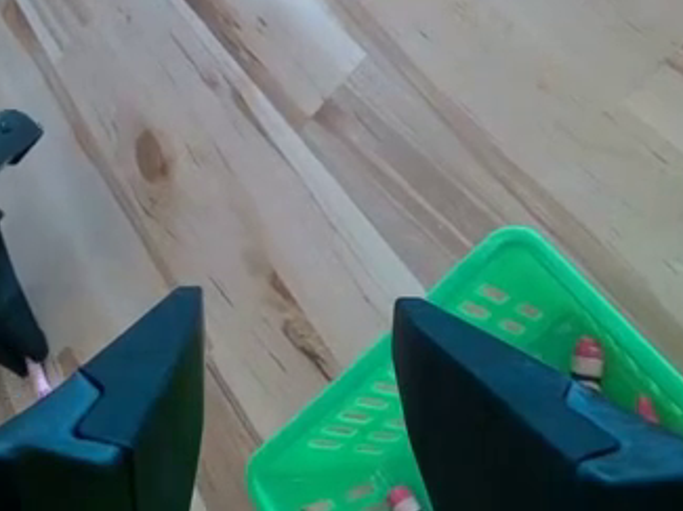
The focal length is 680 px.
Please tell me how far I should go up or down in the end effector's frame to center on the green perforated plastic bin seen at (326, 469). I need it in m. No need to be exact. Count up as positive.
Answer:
-0.10
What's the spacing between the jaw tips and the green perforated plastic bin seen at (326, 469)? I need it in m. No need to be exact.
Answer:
0.13
